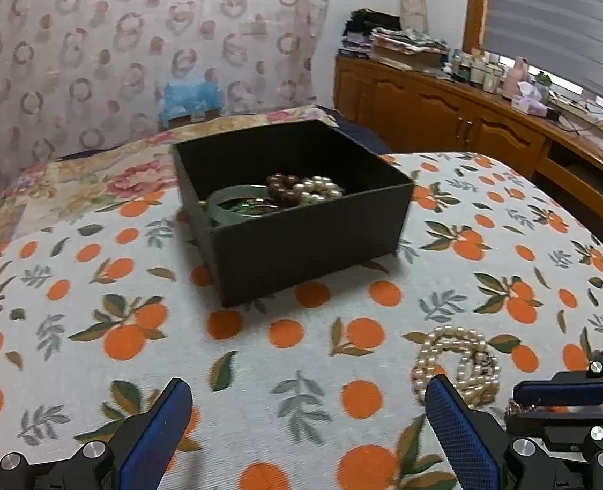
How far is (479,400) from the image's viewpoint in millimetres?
138

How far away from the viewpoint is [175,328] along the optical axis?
0.171m

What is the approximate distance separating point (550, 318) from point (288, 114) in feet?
4.505

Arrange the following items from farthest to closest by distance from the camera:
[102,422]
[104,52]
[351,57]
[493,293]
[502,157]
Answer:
[351,57] > [104,52] > [502,157] > [493,293] > [102,422]

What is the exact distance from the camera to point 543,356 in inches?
6.27

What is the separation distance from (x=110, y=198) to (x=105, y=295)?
2.707ft

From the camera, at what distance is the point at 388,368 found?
156 millimetres

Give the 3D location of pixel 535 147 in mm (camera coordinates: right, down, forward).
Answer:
(890, -414, 1008)

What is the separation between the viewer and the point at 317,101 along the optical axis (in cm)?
216.6

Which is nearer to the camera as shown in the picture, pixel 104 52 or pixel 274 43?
pixel 104 52

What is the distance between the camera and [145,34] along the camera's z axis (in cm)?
145.1

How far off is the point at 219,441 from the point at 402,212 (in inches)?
6.61

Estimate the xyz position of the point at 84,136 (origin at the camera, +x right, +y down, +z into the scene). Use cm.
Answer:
(-128.2, -69.4, 159.4)

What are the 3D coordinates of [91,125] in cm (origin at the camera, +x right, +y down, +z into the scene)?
(-123.0, -75.4, 158.6)

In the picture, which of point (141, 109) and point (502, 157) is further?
point (141, 109)

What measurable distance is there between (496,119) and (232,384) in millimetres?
1444

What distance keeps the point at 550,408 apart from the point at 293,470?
0.150 m

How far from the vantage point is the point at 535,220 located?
287 millimetres

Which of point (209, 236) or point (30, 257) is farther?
point (30, 257)

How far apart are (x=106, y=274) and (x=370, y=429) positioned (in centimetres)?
19.5

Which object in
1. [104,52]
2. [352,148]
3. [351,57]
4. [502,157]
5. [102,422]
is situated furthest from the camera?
[351,57]

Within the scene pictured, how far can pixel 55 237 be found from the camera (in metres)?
0.232

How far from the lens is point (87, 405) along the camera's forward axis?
0.129m
